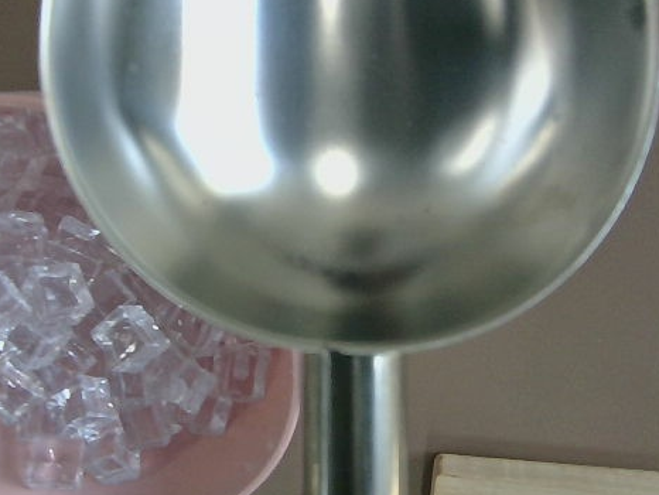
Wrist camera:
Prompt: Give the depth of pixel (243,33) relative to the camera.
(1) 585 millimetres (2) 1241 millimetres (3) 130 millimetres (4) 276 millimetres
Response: 3

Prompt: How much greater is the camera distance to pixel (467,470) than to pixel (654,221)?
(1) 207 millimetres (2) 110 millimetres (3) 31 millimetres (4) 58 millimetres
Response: 4

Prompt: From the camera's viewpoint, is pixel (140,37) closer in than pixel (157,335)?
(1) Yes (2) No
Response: 1

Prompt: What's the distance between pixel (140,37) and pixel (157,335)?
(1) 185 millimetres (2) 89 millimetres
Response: 1

